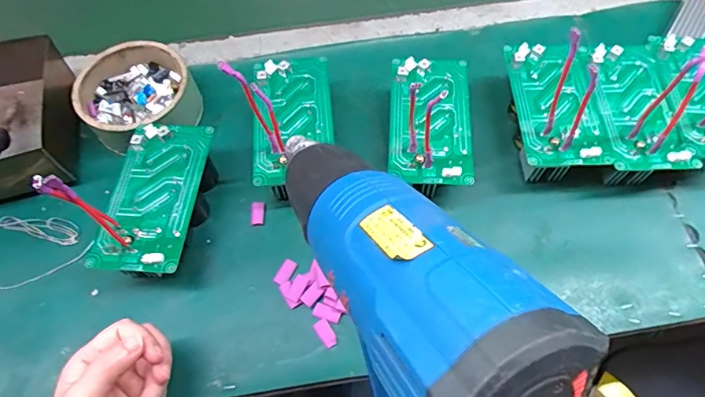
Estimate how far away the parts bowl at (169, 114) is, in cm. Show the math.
Edge pixels: (78, 116), (190, 72)
Actual size ≈ 13.5 cm
Apparent size = √((190 - 78)² + (116 - 72)²) = 120 px
Focal length ≈ 450 px
Depth = focal length × actual size / apparent size = 450 × 13.5 / 120 = 50.6 cm
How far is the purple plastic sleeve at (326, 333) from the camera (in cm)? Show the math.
Edge pixels: (318, 320), (333, 346)
Actual size ≈ 2.7 cm
Apparent size = √((333 - 318)² + (346 - 320)²) = 30 px
Depth = focal length × actual size / apparent size = 450 × 2.7 / 30 = 40.5 cm
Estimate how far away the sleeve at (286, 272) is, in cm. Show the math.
Edge pixels: (292, 260), (278, 284)
Actual size ≈ 2.7 cm
Apparent size = √((292 - 278)² + (284 - 260)²) = 28 px
Depth = focal length × actual size / apparent size = 450 × 2.7 / 28 = 43.4 cm
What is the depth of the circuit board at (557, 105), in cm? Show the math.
Edge pixels: (528, 42), (557, 180)
Actual size ≈ 15.0 cm
Apparent size = √((557 - 528)² + (180 - 42)²) = 141 px
Depth = focal length × actual size / apparent size = 450 × 15.0 / 141 = 47.9 cm
